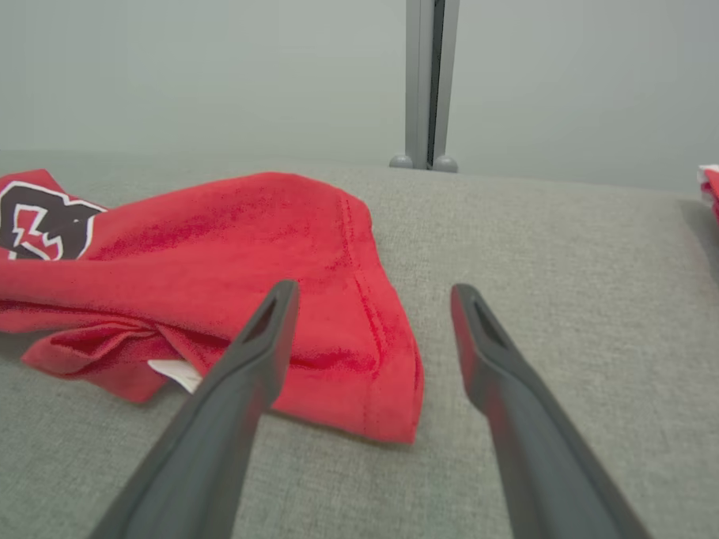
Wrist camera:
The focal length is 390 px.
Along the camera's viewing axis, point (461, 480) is 13.1 cm out.
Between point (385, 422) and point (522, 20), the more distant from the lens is point (522, 20).
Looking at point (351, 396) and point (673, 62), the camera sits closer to point (351, 396).
